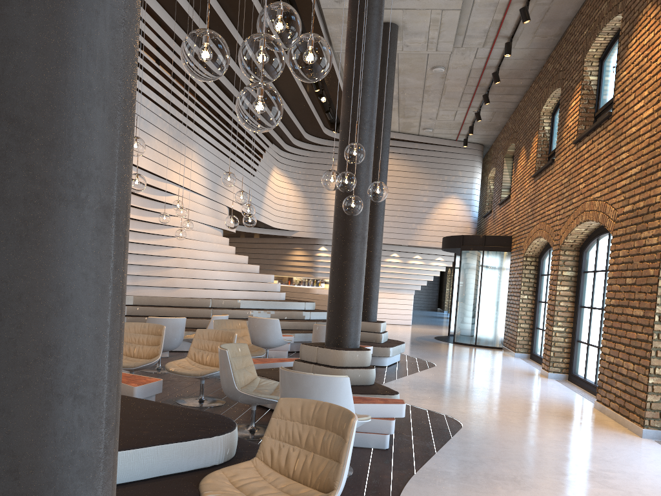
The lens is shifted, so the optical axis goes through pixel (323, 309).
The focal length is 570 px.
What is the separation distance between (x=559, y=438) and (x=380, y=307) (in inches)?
562

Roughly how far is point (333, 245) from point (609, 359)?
375cm

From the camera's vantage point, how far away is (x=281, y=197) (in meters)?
17.5

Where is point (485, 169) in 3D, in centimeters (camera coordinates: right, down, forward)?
(557, -482, 1960)

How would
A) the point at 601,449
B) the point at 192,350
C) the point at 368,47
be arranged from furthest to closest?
the point at 192,350
the point at 368,47
the point at 601,449

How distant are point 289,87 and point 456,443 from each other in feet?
34.0

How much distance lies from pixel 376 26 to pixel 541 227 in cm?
640

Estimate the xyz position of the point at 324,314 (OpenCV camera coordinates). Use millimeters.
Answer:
(10, 97, 12078)

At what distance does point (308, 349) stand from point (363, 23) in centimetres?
337

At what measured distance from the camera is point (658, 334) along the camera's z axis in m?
5.84

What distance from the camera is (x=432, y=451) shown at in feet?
16.1

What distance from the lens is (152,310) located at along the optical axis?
9.95 m

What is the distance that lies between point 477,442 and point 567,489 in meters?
1.16

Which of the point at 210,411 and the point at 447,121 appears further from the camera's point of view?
the point at 447,121

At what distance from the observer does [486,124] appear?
53.3 ft

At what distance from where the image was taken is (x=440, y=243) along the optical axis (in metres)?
18.5

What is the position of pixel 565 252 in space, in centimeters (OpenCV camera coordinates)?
(404, -95, 952)

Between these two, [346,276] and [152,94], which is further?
[152,94]

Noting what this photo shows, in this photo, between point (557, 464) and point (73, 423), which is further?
point (557, 464)

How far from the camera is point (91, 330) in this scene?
0.73 m

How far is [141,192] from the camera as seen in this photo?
883 cm

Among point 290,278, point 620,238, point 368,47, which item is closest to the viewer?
point 368,47

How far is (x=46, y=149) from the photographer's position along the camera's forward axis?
0.66 metres
